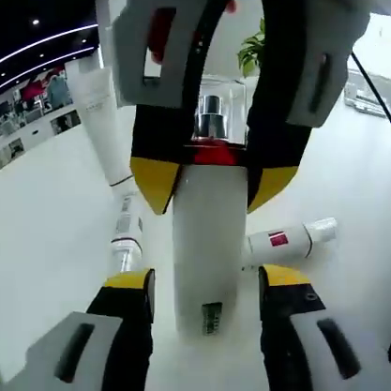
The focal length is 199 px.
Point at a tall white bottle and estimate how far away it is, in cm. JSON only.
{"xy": [203, 250], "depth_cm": 9.5}
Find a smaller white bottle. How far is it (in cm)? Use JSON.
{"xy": [124, 235], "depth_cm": 18.2}
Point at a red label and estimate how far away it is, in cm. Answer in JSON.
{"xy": [278, 239], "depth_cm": 15.9}
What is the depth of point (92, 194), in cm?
29.9
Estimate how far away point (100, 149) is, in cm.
22.9
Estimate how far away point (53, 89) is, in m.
2.754
